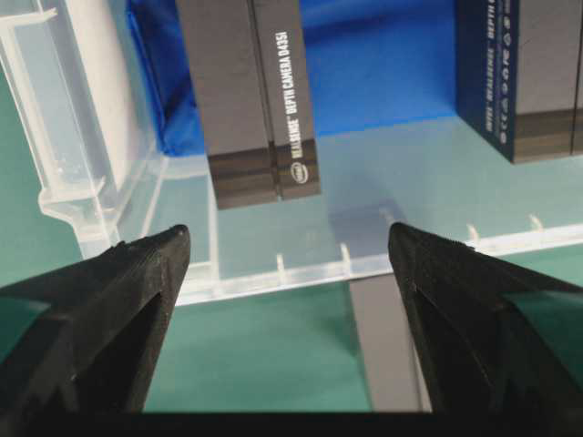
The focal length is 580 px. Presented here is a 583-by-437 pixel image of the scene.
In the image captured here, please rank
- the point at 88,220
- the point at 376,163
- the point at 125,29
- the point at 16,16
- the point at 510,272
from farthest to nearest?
the point at 376,163
the point at 125,29
the point at 88,220
the point at 16,16
the point at 510,272

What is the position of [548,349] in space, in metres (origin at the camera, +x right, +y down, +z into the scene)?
(0.041, 0.021, 0.088)

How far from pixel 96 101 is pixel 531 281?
201 millimetres

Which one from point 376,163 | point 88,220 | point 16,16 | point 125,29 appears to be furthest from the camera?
point 376,163

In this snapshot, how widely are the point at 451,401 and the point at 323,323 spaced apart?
0.367 meters

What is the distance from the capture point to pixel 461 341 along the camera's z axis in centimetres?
13.1

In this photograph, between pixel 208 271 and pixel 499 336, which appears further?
pixel 208 271

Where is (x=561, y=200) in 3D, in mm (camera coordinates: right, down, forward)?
(141, -7, 291)

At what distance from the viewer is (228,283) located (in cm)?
26.7

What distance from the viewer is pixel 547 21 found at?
0.275 m

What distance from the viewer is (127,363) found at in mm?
131

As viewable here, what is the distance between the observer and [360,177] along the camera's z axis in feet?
1.121

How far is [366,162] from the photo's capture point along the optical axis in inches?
13.96

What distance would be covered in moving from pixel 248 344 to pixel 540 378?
0.415m

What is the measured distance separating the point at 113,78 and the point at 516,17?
0.197 m

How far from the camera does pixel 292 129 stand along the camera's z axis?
0.285 meters

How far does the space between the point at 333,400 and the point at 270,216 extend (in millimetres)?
270

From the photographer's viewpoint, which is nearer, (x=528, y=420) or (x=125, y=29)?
(x=528, y=420)

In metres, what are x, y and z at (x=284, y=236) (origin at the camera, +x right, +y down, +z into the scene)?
(0.002, 0.011, 0.298)

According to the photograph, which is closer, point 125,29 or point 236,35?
point 236,35

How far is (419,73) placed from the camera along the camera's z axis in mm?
371

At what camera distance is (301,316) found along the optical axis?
0.481 m

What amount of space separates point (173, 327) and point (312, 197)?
0.677 ft
